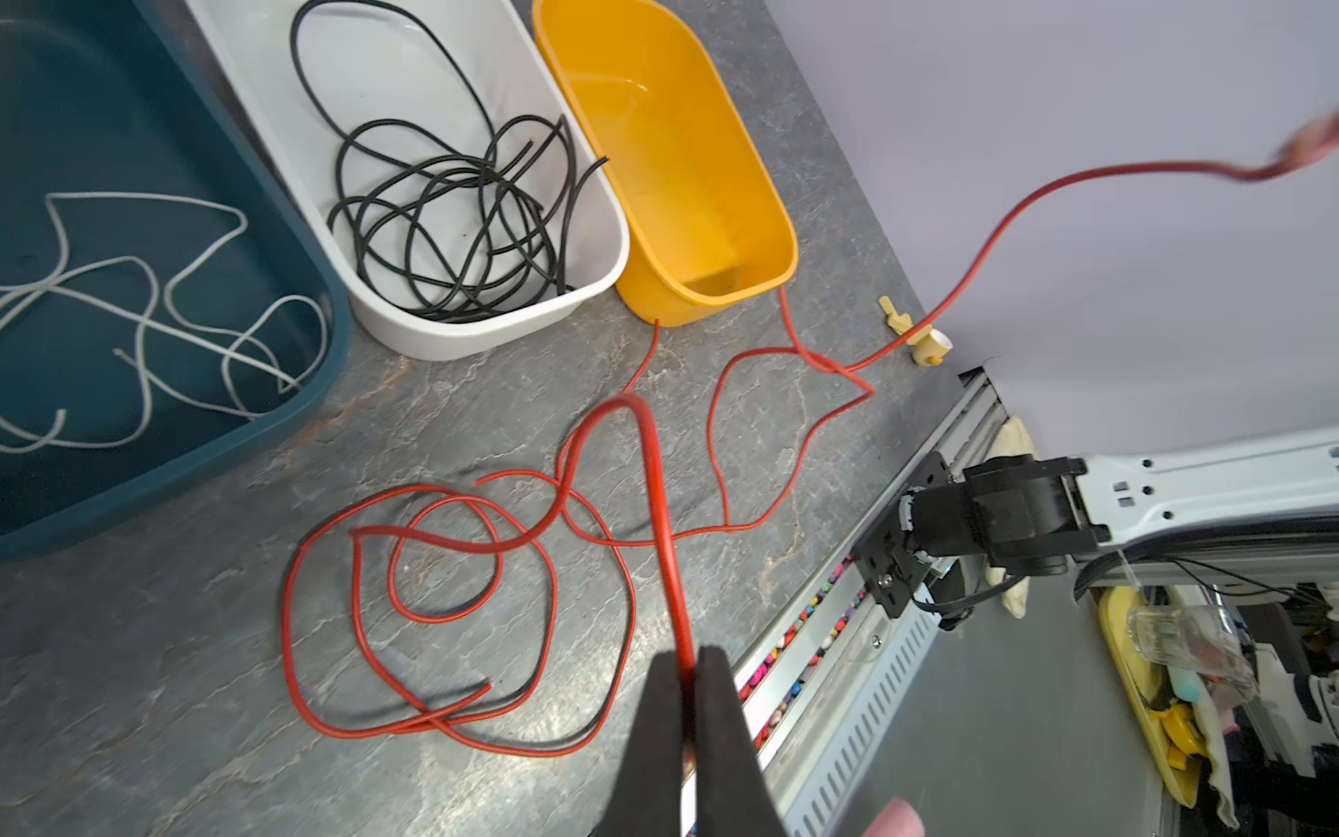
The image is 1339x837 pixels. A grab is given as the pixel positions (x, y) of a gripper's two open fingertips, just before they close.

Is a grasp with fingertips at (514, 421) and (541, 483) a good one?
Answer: No

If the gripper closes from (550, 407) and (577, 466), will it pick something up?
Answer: Yes

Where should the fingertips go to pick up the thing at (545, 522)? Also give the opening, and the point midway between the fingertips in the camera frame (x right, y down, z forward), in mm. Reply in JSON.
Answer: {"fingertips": [[538, 474], [586, 495]], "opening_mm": 32, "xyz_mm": [-72, 42, 293]}

